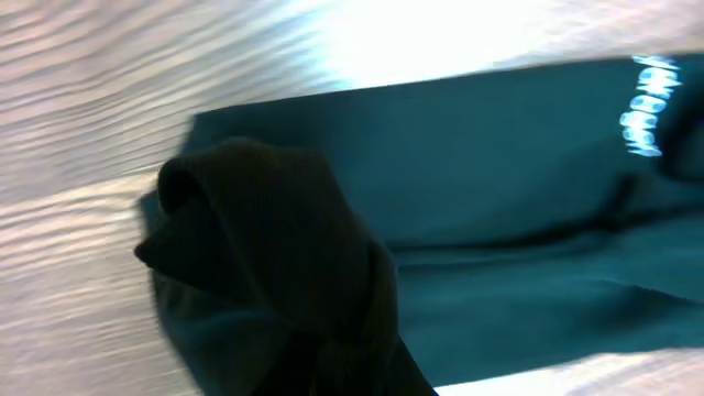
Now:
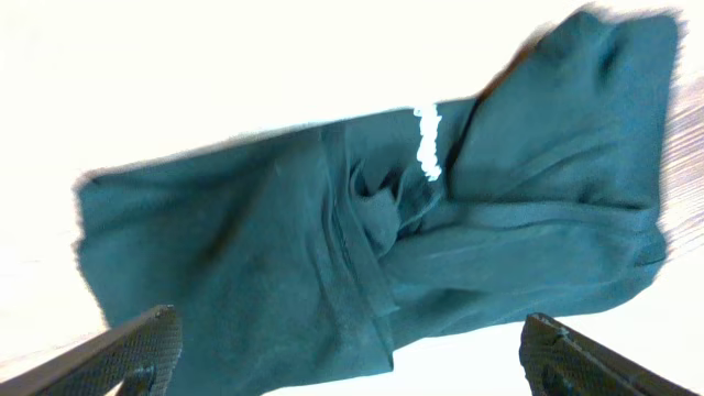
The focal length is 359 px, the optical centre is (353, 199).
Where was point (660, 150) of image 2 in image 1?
out of view
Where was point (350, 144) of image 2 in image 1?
[547, 98]
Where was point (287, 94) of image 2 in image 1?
[478, 25]
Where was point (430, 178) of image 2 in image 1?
[642, 152]
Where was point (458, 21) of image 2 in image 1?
out of view
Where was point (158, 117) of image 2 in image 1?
[319, 39]
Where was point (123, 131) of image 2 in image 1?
[275, 52]
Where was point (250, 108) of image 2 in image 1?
[430, 39]
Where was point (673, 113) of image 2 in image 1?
out of view
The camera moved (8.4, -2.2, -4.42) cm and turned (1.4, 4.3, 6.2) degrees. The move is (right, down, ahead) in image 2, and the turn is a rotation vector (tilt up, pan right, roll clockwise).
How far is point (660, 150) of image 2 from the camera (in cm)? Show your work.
Same point in image 1: out of view, so can't triangulate
Depth ≈ 28.0 cm
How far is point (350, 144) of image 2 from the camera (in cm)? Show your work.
Same point in image 1: (547, 98)
Lens distortion: small
Corrected for the turn = (547, 98) rotated by (-1.4, -4.3, -6.2) degrees = (501, 93)
Parallax in x = 501 - 350 = 151 px
Pixels from centre = 501 - 353 = 148 px
Depth = (focal length × move right - pixels from centre × move ahead) / parallax = (359 × 8.4 - 148 × (-4.42)) / 151 = (3015.6 - (-654.16)) / 151 = 3669.76 / 151 = 24.3 cm
